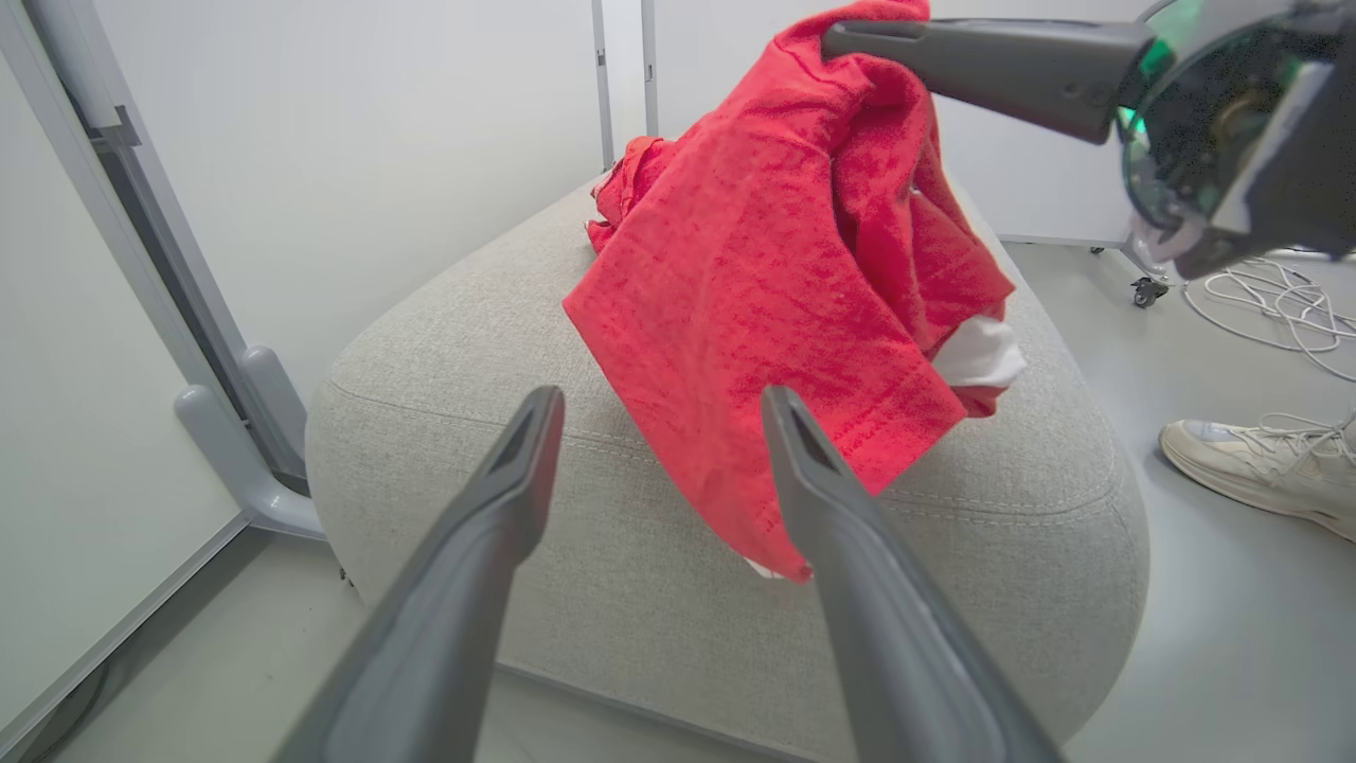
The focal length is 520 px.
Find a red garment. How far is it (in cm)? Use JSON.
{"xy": [792, 271], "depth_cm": 15.4}
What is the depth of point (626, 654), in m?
0.34
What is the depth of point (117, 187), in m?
0.44
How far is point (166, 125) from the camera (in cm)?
46.6
